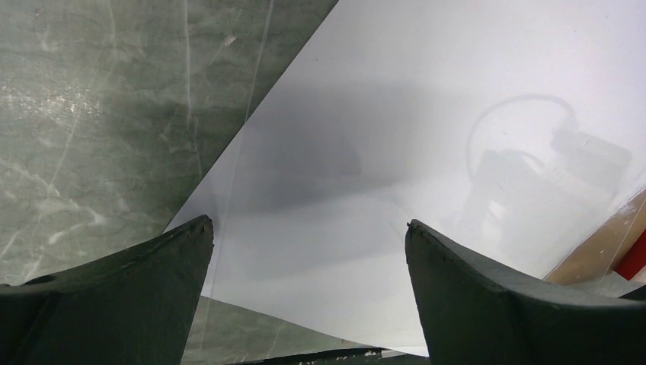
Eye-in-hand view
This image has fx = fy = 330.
Input: Determine whether the gripper is lined up with the white sheet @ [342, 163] to a tolerance of 3 centimetres. Write 1 for yes and 0 for no.
Output: 1
Input: Is the white sheet beyond where the jaws end up after a 2 centimetres advance along their pointing direction? Write 1 for yes and 0 for no.
Output: 1
